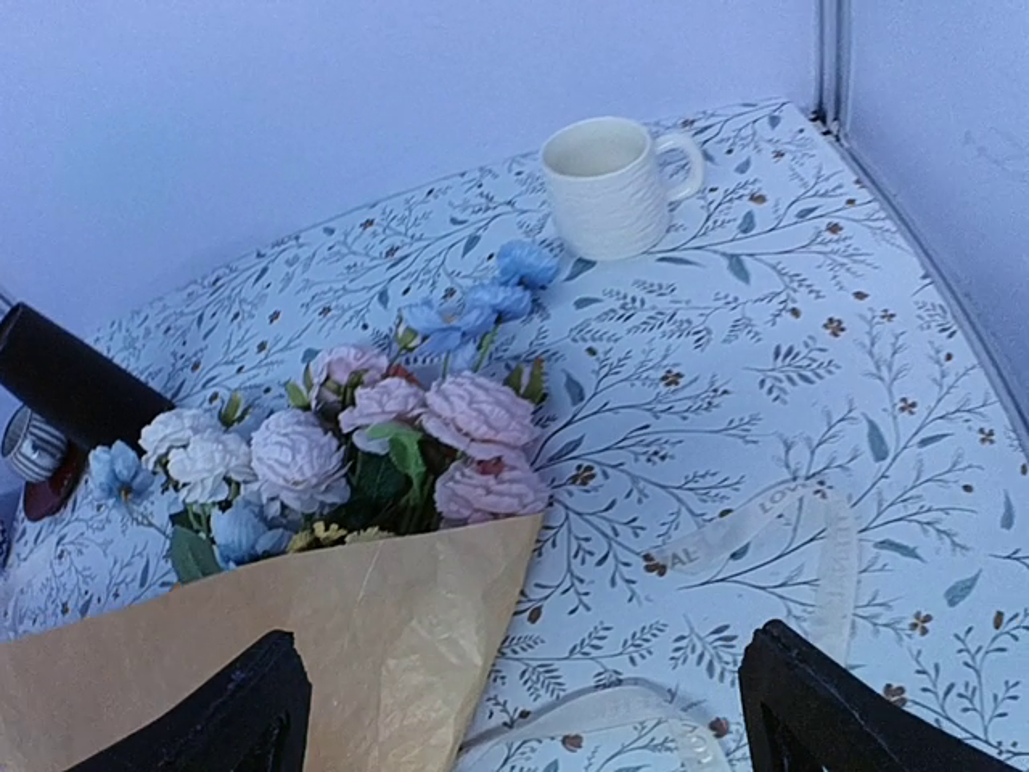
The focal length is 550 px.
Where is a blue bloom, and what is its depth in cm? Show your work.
Location: (526, 264)
Edge pixels: (497, 265), (558, 265)
Size in pixels = 558 - 497 = 61 px
Real size: about 4.9 cm
Distance from the camera = focal length * real size / size in pixels = 550 * 4.9 / 61 = 44.2 cm
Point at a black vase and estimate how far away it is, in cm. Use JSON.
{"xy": [84, 394], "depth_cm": 39.2}
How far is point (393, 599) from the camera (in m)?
0.270
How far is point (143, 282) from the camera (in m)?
0.659
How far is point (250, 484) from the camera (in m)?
0.326
